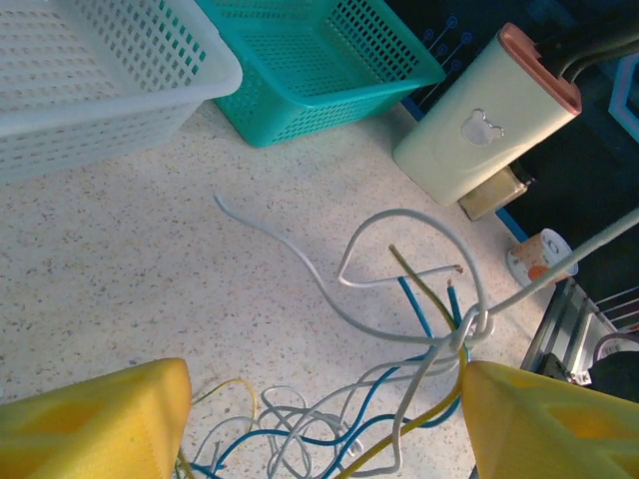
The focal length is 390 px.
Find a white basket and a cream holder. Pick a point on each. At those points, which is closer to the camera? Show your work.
White basket: at (100, 90), depth ≈ 36.0 cm
Cream holder: at (484, 120), depth ≈ 47.1 cm
Compare the depths: 36.0 < 47.1
Closer: white basket
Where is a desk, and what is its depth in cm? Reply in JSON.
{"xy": [150, 259], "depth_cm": 30.8}
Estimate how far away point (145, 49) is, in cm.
35.6
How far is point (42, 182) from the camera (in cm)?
29.6
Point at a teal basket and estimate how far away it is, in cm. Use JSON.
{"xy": [319, 60], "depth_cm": 60.1}
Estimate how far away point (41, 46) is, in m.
0.35
